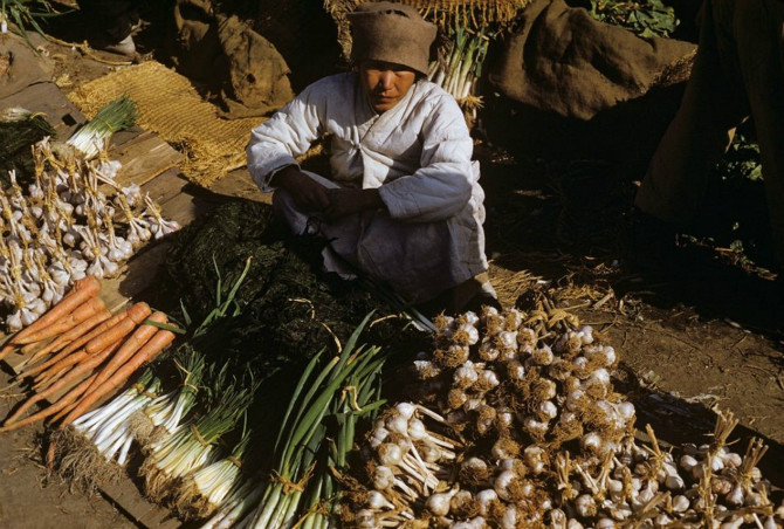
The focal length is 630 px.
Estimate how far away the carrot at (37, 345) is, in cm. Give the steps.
Endpoints: (18, 350), (52, 339)
Actual span ≈ 20.3 cm
Span in the image = √((52 - 18)² + (350 - 339)²) = 36 px
Depth = focal length × actual span / span in the image = 630 × 20.3 / 36 = 355.2 cm
